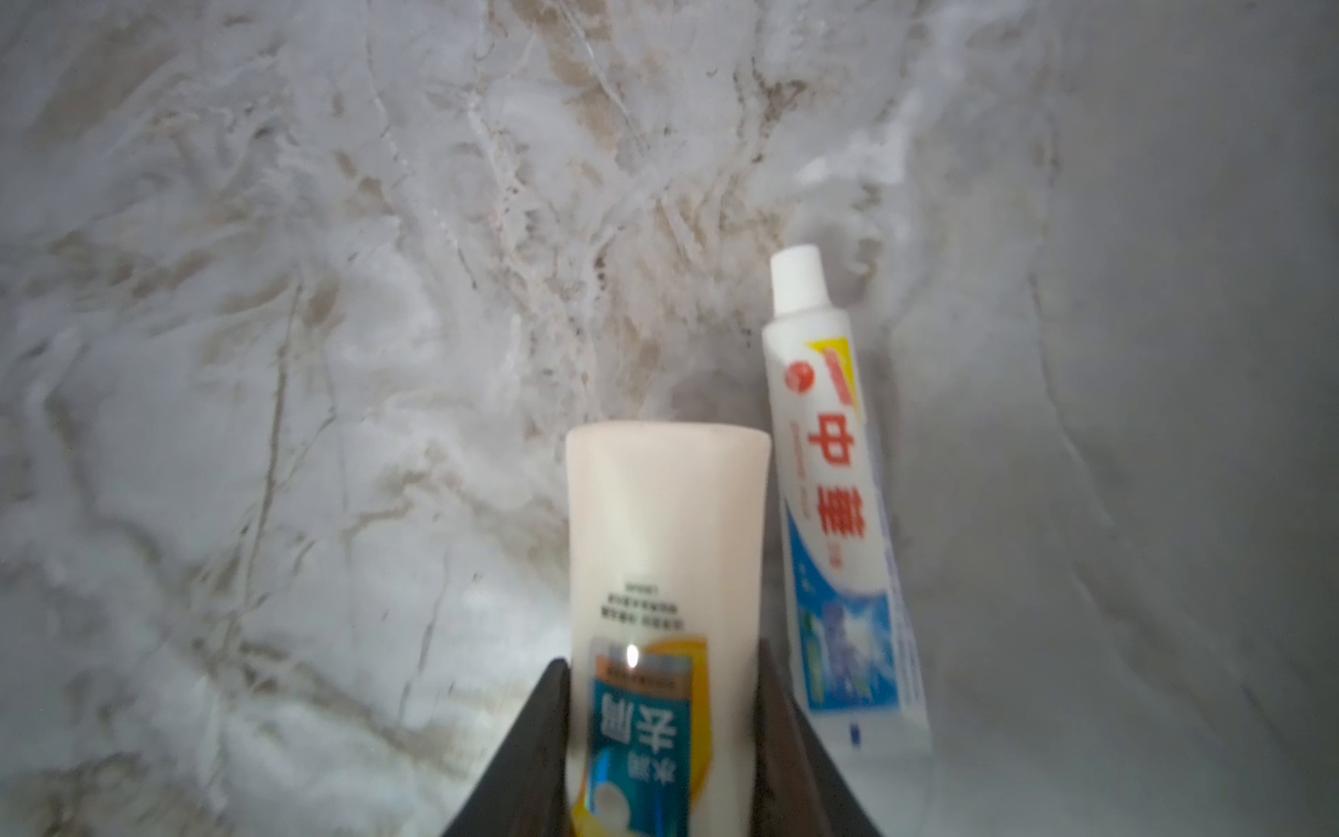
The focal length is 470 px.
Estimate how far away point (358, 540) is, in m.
0.132
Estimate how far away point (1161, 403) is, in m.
0.101
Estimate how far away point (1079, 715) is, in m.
0.099
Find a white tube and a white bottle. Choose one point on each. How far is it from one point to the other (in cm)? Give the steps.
White tube: at (853, 646), depth ≈ 10.0 cm
White bottle: at (694, 602), depth ≈ 7.6 cm
Gap across the image ≈ 4.0 cm
Depth gap = 10.0 − 7.6 = 2.4 cm
Distance = √(gap across the image² + depth gap²) = √(4.0² + 2.4²) = 4.7 cm
